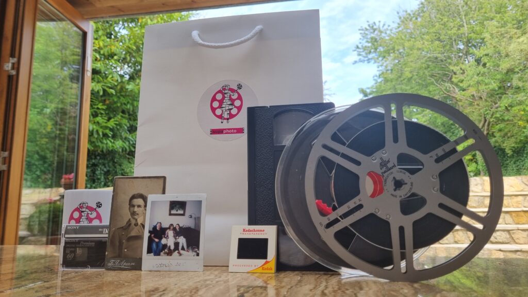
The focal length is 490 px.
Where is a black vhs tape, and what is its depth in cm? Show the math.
Location: (265, 169)
Endpoints: (271, 105), (279, 269)
Size in pixels = sqrt((279 - 271)**2 + (269 - 105)**2) = 164 px
Physical size ~ 18.0 cm
Distance from the camera = focal length * physical size / size in pixels = 490 * 18.0 / 164 = 53.8 cm
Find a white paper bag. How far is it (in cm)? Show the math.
Location: (219, 103)
Endpoints: (175, 221), (261, 14)
Size in pixels = sqrt((261 - 175)**2 + (221 - 14)**2) = 224 px
Physical size ~ 28.1 cm
Distance from the camera = focal length * physical size / size in pixels = 490 * 28.1 / 224 = 61.5 cm
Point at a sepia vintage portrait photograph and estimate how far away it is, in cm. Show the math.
Location: (130, 218)
Endpoints: (117, 268), (140, 176)
Size in pixels = sqrt((140 - 117)**2 + (268 - 176)**2) = 95 px
Physical size ~ 10.7 cm
Distance from the camera = focal length * physical size / size in pixels = 490 * 10.7 / 95 = 55.2 cm
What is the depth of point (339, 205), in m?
0.448
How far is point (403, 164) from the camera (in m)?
0.443
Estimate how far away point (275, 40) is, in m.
0.609
